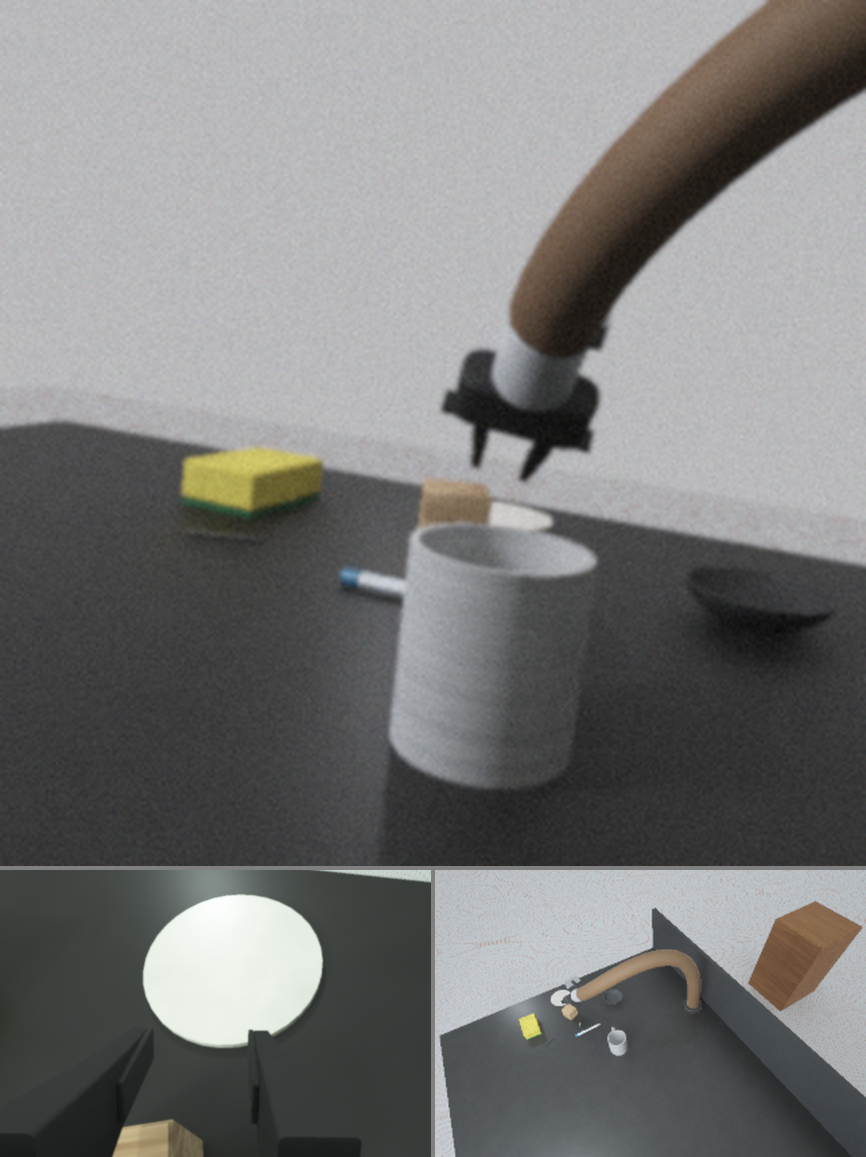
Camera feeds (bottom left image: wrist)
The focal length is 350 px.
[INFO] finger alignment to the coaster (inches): right 0.4, up 0.2
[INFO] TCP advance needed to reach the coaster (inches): 3.1
